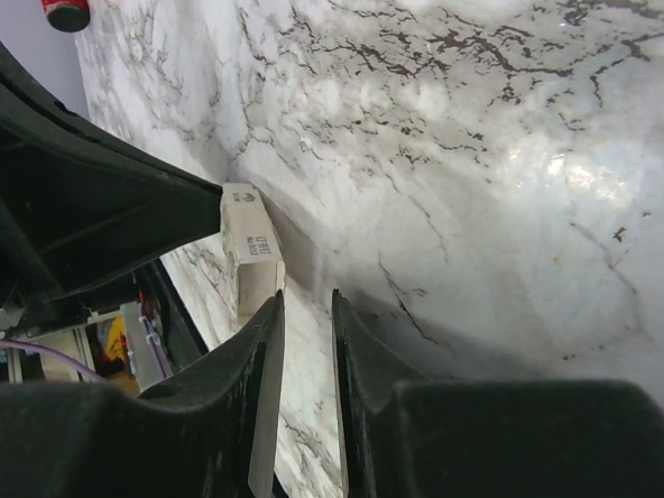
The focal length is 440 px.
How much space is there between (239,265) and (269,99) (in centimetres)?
6.5

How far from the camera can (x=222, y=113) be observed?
20.7 cm

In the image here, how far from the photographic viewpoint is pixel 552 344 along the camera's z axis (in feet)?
0.295

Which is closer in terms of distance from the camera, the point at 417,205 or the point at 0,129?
the point at 417,205

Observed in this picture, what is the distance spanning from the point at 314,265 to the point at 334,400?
0.190 ft

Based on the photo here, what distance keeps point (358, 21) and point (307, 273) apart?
91 mm

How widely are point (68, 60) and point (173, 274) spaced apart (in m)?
0.416

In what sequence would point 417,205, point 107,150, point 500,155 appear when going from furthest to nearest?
point 107,150 > point 417,205 > point 500,155

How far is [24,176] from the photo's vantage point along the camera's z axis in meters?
0.157

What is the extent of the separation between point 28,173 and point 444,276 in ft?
0.494

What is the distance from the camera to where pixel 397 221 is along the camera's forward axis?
12.1 cm

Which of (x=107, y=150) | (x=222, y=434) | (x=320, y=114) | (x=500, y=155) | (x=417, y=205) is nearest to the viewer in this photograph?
(x=222, y=434)

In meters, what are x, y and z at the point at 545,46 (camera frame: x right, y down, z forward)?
(0.038, -0.036, 0.077)

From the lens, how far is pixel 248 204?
179 mm

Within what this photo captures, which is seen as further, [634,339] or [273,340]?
[273,340]

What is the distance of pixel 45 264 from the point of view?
16.6 centimetres

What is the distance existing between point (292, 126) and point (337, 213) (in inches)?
1.46

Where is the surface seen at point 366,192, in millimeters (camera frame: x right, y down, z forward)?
(10, -17, 130)

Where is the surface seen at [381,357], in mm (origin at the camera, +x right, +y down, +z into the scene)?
(10, 22, 92)

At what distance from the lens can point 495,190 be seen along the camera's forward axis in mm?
93

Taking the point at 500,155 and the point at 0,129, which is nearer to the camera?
the point at 500,155

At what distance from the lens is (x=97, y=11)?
0.403 metres

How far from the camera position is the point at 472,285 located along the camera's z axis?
0.341 feet
